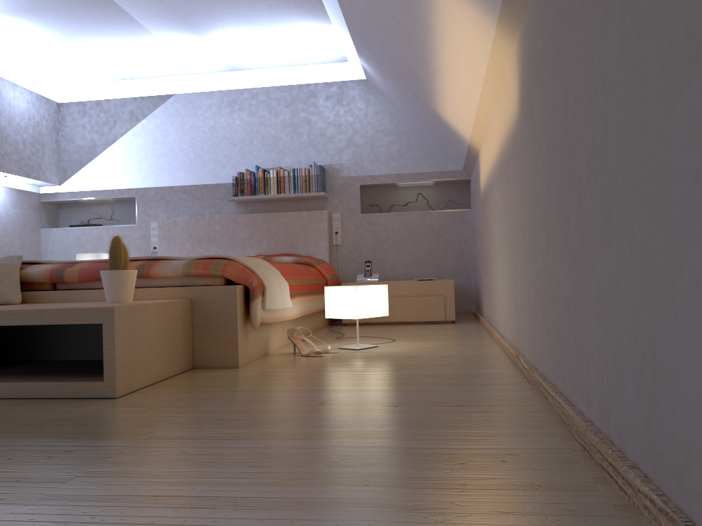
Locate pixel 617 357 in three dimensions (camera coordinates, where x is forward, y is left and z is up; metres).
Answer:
(1.11, -0.49, -0.17)

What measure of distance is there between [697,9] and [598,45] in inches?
17.7

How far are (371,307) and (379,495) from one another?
2.11 m

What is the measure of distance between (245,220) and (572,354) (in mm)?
4503

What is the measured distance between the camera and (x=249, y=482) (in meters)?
1.15

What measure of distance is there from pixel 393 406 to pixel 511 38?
56.8 inches

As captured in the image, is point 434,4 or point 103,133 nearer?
point 434,4

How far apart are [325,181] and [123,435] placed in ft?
14.2

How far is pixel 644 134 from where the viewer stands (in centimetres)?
93

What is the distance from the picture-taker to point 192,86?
19.3 feet

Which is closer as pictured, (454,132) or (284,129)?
(454,132)

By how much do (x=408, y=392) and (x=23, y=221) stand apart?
16.9ft

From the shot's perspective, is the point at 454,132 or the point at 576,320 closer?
the point at 576,320

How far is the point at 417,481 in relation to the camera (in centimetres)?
113

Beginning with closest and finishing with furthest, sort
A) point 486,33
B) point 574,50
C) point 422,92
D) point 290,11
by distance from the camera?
point 574,50 < point 486,33 < point 422,92 < point 290,11

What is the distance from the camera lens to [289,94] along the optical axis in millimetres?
5740

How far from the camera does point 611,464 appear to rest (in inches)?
43.2

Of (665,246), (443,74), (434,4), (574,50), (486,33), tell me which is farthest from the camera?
(443,74)

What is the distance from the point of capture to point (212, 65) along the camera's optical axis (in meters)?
5.65

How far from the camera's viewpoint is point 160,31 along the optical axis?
15.9 ft

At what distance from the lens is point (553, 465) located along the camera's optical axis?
1.19m

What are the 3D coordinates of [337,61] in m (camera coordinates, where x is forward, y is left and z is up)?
(5.64, 0.12, 1.87)

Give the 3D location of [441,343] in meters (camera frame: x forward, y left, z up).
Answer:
(3.31, -0.49, -0.44)
